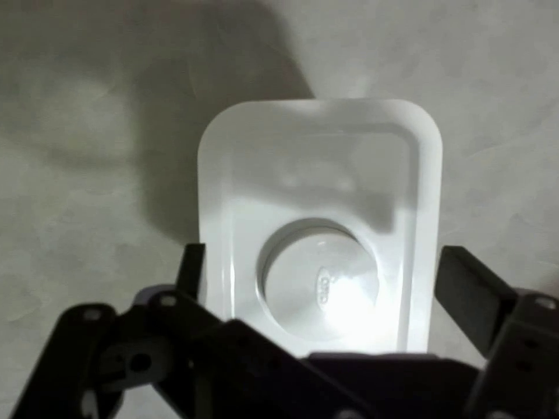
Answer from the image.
Quick one: depth of the raised round button @ column 320, row 281?
approx. 19.4 cm

I'm trying to figure out if the white lid @ column 320, row 192 or point column 14, row 83 is closer to the camera. Which?
the white lid @ column 320, row 192

How far off is point column 265, row 330 from whoever took this picture?
approx. 20.3 cm

Guess how far point column 494, row 326 is from the lens.
approx. 13.2 cm

What is the Euclidean distance between the white lid @ column 320, row 192 and point column 254, row 93?
approx. 16.6 cm

Please tell me the depth of point column 558, row 307 as seen from the camera.
approx. 12.1 cm

I need to know which of point column 350, row 384 and point column 254, row 93 is farther from the camera.
point column 254, row 93

Depth reading at point column 335, row 377?
approx. 8.9 cm

